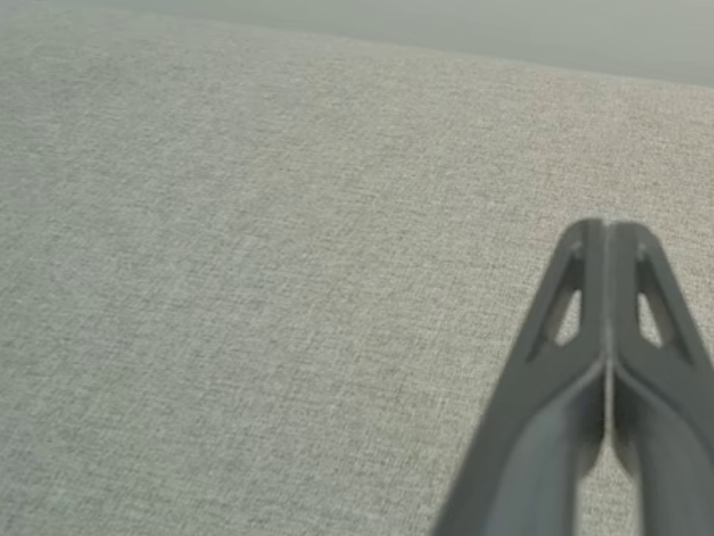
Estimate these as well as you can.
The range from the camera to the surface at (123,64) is 46.5 centimetres.
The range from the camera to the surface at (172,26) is 51.3 centimetres.
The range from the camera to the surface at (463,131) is 38.3 centimetres.
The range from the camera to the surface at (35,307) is 32.3 centimetres.
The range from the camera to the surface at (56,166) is 38.9 centimetres.
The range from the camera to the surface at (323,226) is 33.8 centimetres.
